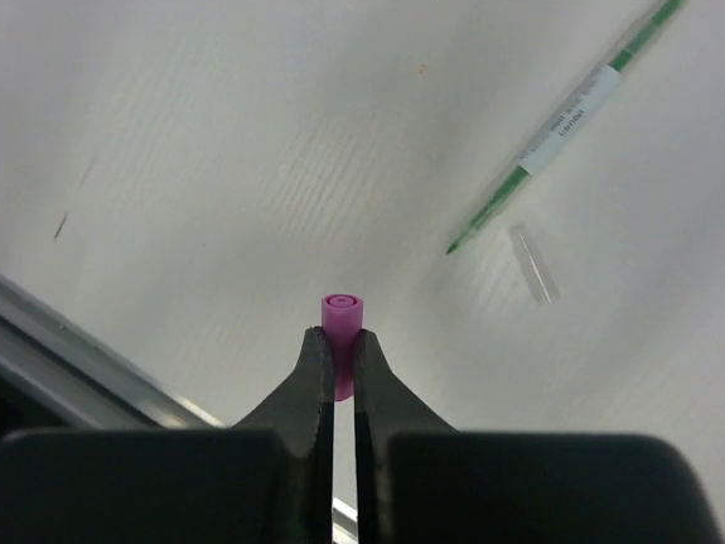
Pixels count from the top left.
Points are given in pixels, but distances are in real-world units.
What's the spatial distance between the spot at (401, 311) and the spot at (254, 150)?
0.100 m
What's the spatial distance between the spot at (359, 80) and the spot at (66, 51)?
0.146 m
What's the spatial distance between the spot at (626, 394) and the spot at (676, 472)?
0.207 m
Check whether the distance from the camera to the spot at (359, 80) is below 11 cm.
No
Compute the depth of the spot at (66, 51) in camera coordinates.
0.235 m
